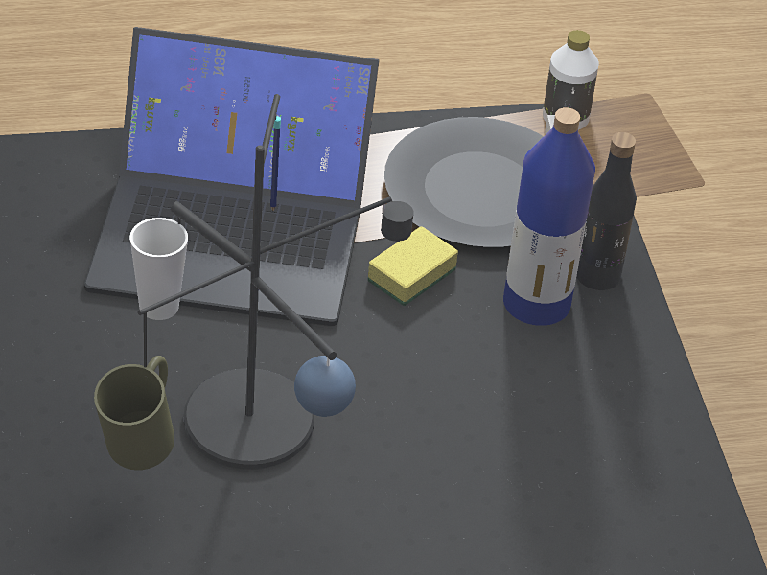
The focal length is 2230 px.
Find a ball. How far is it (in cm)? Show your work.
Location: (324, 386)
Edges: (294, 386), (355, 386)
Size in pixels = 355 − 294 = 61 px
Real size ≈ 6.5 cm
Distance from the camera = focal length × real size ÷ size in pixels = 2230 × 6.5 ÷ 61 = 237.6 cm
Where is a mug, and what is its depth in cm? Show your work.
Location: (135, 414)
Edges: (129, 364), (139, 469)
Size in pixels = √((139 − 129)² + (469 − 364)²) = 105 px
Real size ≈ 12.2 cm
Distance from the camera = focal length × real size ÷ size in pixels = 2230 × 12.2 ÷ 105 = 259.1 cm
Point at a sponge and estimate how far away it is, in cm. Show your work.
Location: (412, 265)
Edges: (379, 288), (444, 242)
Size in pixels = √((444 − 379)² + (288 − 242)²) = 80 px
Real size ≈ 10.7 cm
Distance from the camera = focal length × real size ÷ size in pixels = 2230 × 10.7 ÷ 80 = 298.3 cm
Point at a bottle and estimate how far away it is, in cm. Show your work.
Location: (609, 218)
Edges: (588, 206), (632, 215)
Size in pixels = √((632 − 588)² + (215 − 206)²) = 45 px
Real size ≈ 5.7 cm
Distance from the camera = focal length × real size ÷ size in pixels = 2230 × 5.7 ÷ 45 = 282.5 cm
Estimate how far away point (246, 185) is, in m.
2.969
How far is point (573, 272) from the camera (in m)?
2.809
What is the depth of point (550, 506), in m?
2.631
